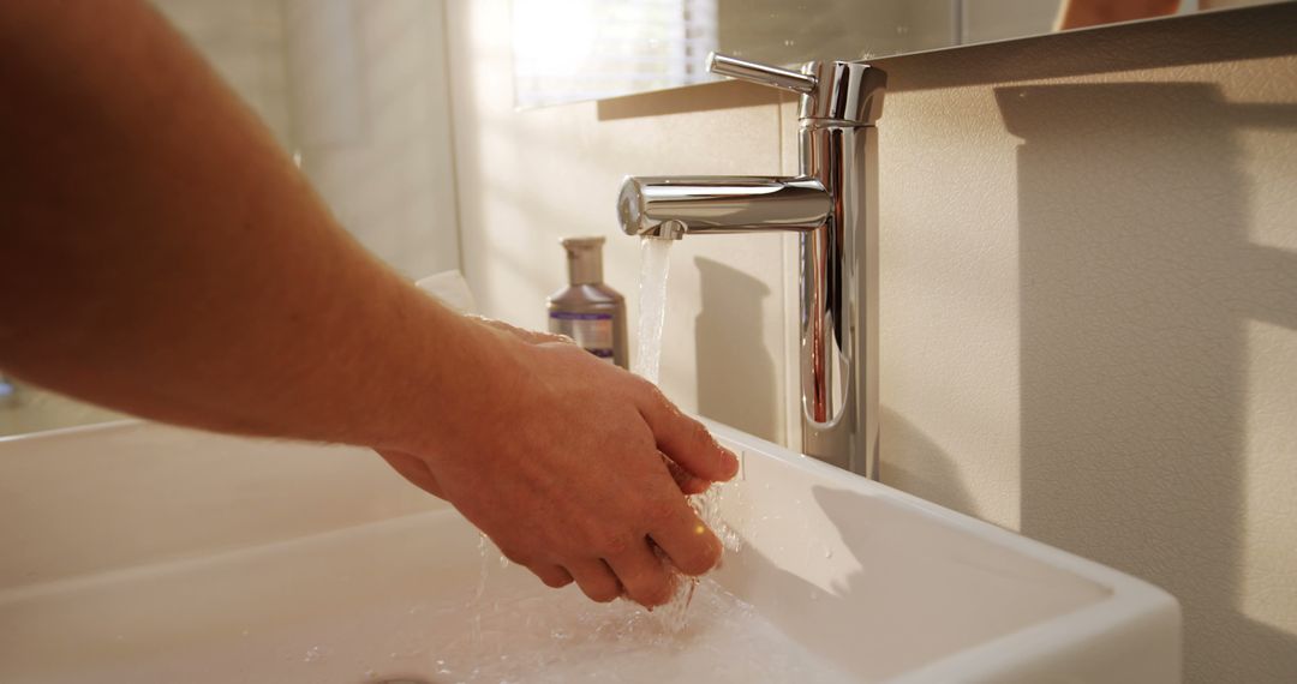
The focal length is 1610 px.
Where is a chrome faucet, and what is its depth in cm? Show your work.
Pixel: (820, 228)
Opposite edges: (761, 65), (855, 469)
Size in the image = √((855 - 761)² + (469 - 65)²) = 415 px
Actual size ≈ 27.1 cm
Distance = focal length · actual size / size in the image = 1610 · 27.1 / 415 = 105.1 cm
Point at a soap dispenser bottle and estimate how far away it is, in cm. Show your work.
Pixel: (590, 304)
Opposite edges: (571, 238), (607, 360)
Size in the image = √((607 - 571)² + (360 - 238)²) = 127 px
Actual size ≈ 11.1 cm
Distance = focal length · actual size / size in the image = 1610 · 11.1 / 127 = 140.7 cm
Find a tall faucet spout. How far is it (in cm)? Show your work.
Pixel: (722, 205)
Opposite edges: (617, 205), (830, 202)
Size in the image = √((830 - 617)² + (205 - 202)²) = 213 px
Actual size ≈ 13.5 cm
Distance = focal length · actual size / size in the image = 1610 · 13.5 / 213 = 102.0 cm
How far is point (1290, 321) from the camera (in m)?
0.904
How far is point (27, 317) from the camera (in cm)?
72.8
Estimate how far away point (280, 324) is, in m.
0.783
